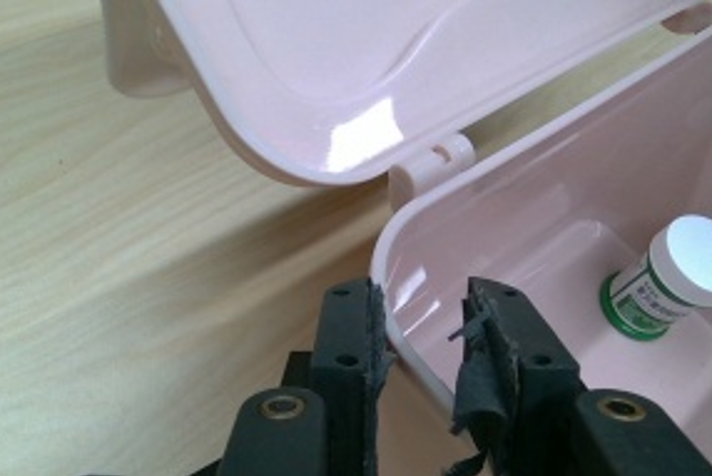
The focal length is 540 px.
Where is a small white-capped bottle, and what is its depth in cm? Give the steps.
Position in the image: (688, 272)
Endpoints: (650, 245), (692, 307)
Size in the image = √((692 − 650)² + (307 − 245)²) = 75 px
Actual size ≈ 3.2 cm
Distance = focal length × actual size / size in the image = 540 × 3.2 / 75 = 23.0 cm
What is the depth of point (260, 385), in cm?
22.2
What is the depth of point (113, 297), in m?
0.226
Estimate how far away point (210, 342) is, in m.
0.226
